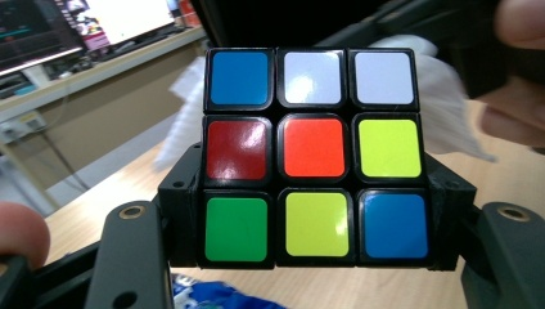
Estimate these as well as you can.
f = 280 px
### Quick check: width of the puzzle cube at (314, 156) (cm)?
The puzzle cube at (314, 156): about 6.0 cm.

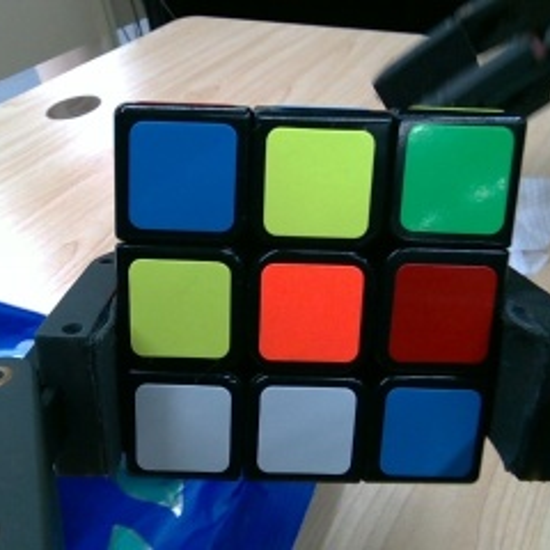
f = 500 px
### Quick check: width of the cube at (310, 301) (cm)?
The cube at (310, 301): about 6.2 cm.

